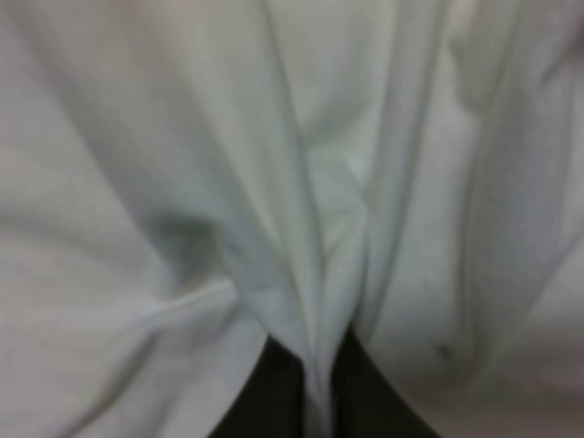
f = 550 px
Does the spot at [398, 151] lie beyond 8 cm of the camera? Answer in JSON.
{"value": true}
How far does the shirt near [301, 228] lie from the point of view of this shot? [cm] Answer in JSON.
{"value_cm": 11.7}
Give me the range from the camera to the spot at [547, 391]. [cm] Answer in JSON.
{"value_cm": 9.5}
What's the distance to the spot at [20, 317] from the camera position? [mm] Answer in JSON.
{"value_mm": 121}
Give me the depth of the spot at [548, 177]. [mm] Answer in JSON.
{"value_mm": 116}
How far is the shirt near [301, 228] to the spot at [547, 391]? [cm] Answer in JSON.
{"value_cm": 5.4}
